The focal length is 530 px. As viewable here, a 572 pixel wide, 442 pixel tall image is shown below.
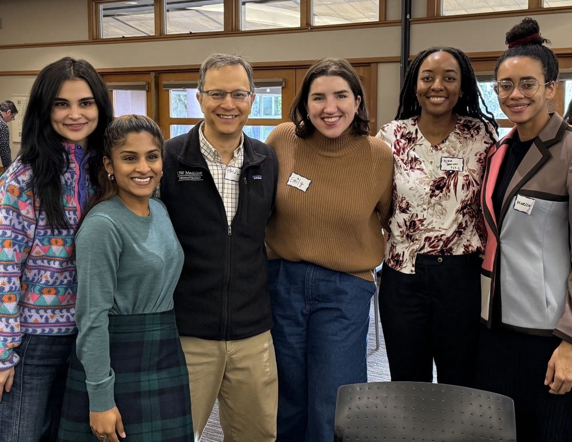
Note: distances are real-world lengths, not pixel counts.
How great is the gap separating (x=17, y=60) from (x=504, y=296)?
8.03 m

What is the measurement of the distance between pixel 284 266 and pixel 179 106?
5.46 metres

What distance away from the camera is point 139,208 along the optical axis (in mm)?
1581

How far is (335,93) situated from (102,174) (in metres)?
0.87

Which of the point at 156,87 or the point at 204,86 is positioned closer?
the point at 204,86

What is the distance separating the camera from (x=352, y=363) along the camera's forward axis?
199 centimetres

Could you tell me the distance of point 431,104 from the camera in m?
1.95

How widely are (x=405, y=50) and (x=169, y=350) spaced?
4.93 meters

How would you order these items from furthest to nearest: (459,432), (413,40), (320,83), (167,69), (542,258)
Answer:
1. (167,69)
2. (413,40)
3. (320,83)
4. (542,258)
5. (459,432)

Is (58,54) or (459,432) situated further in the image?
(58,54)

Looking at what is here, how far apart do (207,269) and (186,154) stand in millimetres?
395

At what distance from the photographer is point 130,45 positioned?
7023 mm

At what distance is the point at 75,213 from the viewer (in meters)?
1.52

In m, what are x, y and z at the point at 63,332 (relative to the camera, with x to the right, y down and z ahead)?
(-0.64, 0.32, 1.51)

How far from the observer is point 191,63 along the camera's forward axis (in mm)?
6746

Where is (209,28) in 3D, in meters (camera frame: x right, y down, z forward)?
(-0.97, -2.46, 6.71)

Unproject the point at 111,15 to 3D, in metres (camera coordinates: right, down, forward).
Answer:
(-2.40, -2.82, 7.25)

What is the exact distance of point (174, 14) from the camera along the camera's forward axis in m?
6.91

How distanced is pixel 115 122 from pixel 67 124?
14 cm

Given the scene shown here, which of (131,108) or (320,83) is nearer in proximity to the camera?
(320,83)

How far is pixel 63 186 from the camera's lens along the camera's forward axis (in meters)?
1.53

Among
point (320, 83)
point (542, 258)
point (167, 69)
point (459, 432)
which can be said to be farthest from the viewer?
point (167, 69)

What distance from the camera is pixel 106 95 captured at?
1.64m
